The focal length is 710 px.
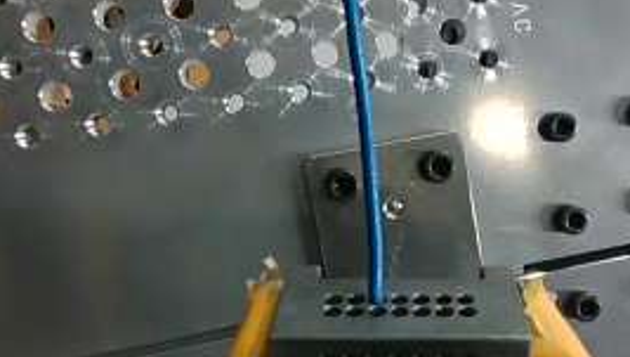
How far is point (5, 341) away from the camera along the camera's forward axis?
0.733 ft

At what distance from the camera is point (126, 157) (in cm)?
22.0

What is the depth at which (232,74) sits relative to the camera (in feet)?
0.718

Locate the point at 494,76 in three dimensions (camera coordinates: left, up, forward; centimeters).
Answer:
(-5.7, 3.2, 22.3)

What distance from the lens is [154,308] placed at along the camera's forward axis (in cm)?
22.4

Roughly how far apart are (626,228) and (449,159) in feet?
0.224

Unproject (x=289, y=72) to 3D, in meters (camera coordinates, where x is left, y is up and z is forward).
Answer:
(0.008, 0.032, 0.220)

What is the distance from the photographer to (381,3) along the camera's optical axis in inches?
8.63

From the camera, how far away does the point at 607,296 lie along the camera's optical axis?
230mm

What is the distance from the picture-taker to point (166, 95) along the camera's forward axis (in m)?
0.219

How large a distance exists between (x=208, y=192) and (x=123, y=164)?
2.6 centimetres

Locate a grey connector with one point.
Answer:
[402, 327]

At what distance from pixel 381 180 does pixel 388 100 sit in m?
0.025

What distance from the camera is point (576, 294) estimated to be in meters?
0.229

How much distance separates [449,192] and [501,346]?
0.374ft
